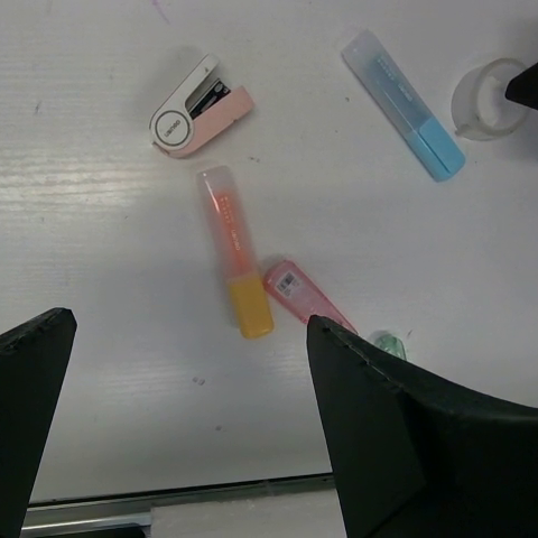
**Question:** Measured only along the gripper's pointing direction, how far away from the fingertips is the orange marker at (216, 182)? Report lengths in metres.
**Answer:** 0.146 metres along the approach axis.

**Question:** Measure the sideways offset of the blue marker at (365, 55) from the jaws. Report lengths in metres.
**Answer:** For the blue marker at (365, 55): 0.111 metres right.

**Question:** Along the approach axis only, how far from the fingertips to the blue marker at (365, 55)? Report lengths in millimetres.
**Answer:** Around 214 millimetres forward.

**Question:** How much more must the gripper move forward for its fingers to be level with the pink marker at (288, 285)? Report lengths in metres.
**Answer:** Something like 0.103 metres.

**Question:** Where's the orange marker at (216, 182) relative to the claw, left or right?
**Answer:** My answer: right.

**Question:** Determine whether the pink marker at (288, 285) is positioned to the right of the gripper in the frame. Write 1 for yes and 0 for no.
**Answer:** 1

